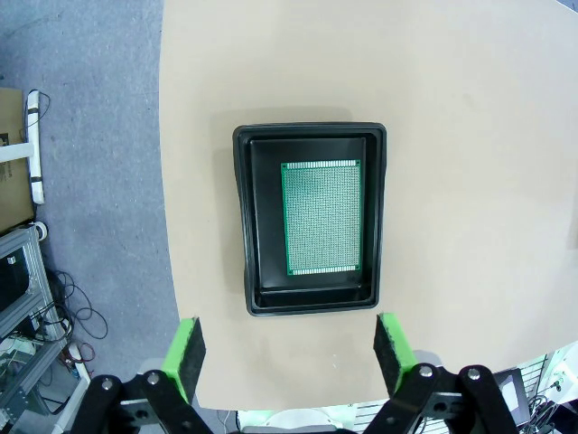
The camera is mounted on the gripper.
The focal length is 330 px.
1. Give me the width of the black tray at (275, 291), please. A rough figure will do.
Looks like 131 mm.
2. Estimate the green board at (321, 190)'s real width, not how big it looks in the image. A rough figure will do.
Something like 78 mm.
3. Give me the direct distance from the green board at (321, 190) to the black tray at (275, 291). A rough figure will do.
I'd say 119 mm.
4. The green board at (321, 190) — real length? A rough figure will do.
Maybe 118 mm.
